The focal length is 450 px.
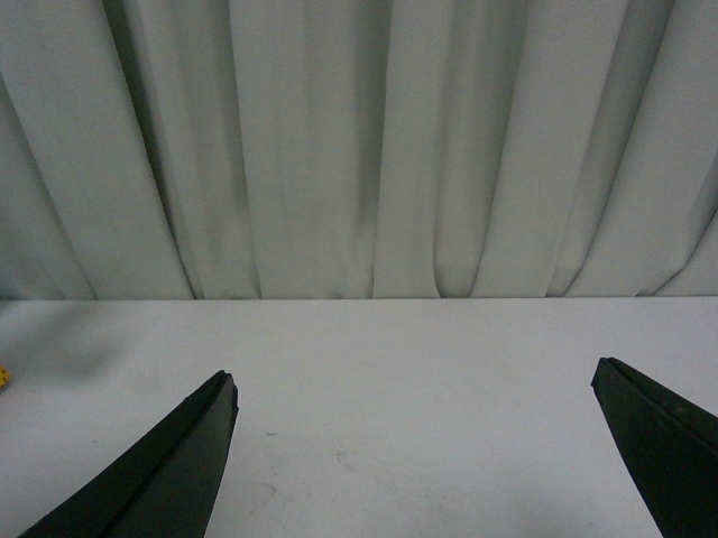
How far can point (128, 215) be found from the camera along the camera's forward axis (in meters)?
0.510

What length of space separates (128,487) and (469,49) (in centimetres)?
44.2

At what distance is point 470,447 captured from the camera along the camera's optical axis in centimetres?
39.0

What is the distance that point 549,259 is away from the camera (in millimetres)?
533

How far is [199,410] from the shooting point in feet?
0.280

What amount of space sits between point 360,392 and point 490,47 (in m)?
0.355

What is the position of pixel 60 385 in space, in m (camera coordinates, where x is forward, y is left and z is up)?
(0.463, 0.313, -0.116)

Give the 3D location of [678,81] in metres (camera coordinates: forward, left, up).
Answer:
(0.404, -0.291, 0.177)

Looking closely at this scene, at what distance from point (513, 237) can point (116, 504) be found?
502 millimetres

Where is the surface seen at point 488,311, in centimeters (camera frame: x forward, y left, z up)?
(56.6, -16.3, -4.6)

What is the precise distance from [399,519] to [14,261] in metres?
0.557

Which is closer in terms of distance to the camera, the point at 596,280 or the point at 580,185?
the point at 580,185

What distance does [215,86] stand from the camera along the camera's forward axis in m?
0.436

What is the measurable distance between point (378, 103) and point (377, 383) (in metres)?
0.283

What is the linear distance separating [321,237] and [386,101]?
173 mm

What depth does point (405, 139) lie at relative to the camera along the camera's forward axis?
44.0 cm

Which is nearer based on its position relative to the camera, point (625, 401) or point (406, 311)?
point (625, 401)

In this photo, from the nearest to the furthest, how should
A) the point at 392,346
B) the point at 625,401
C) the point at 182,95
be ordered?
the point at 625,401 < the point at 182,95 < the point at 392,346

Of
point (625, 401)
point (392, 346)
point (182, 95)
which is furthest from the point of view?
point (392, 346)

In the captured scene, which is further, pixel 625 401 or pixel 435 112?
pixel 435 112

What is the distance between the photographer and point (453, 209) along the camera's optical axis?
1.650 ft

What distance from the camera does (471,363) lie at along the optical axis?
0.483 metres

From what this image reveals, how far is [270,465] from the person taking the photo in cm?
37.6
